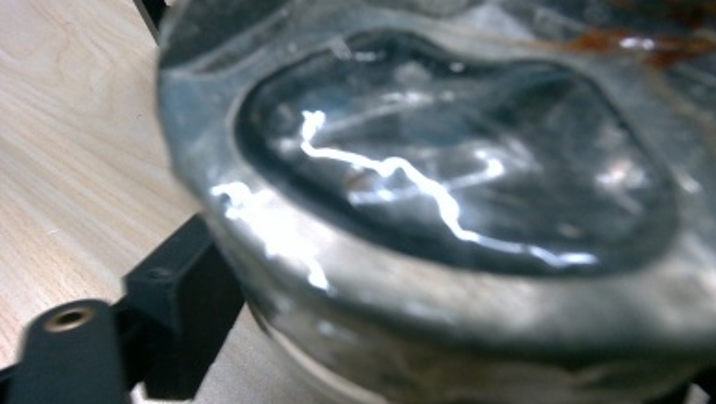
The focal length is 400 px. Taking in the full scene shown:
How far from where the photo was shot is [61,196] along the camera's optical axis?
148 millimetres

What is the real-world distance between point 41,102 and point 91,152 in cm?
4.3

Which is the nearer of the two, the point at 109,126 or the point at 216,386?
the point at 216,386

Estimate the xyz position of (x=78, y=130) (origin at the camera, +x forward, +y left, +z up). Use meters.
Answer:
(0.165, 0.116, 0.030)

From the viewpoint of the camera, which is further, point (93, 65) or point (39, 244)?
point (93, 65)

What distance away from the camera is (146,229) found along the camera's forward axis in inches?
5.46

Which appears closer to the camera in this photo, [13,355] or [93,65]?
[13,355]

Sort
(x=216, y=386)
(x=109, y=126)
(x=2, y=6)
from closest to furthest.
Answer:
1. (x=216, y=386)
2. (x=109, y=126)
3. (x=2, y=6)

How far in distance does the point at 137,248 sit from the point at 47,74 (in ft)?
0.366

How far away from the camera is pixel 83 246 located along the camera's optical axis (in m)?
0.136

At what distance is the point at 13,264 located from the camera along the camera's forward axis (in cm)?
13.4

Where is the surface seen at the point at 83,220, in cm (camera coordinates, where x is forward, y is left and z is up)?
(14.2, 9.7, -0.7)

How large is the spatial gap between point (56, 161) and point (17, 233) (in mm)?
31

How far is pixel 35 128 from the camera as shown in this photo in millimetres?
166

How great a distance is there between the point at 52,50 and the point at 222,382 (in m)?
0.183

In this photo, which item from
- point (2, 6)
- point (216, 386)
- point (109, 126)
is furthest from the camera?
point (2, 6)

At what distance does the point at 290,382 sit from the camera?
0.112 meters

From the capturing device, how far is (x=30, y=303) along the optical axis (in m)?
0.126

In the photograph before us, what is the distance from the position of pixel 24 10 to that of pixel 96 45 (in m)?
0.057

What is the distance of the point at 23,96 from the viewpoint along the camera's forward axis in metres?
0.176

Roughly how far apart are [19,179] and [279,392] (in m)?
0.131

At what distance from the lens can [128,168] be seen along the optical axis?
153 millimetres

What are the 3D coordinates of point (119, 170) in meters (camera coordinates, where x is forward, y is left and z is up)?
(0.153, 0.092, 0.012)
